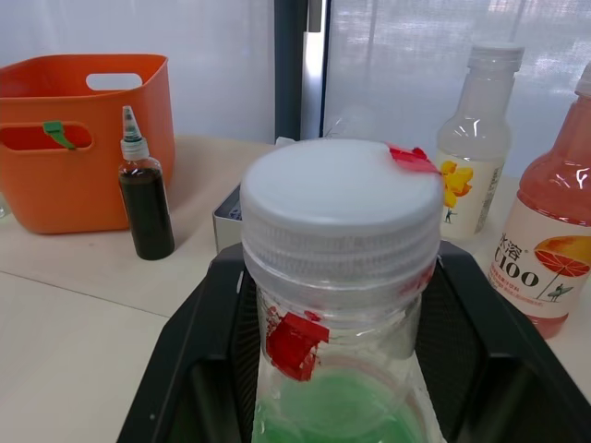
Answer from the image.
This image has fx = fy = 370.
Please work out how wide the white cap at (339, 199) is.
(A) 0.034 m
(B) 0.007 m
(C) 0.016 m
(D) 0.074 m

A

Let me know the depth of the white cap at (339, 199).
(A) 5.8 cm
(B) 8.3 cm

A

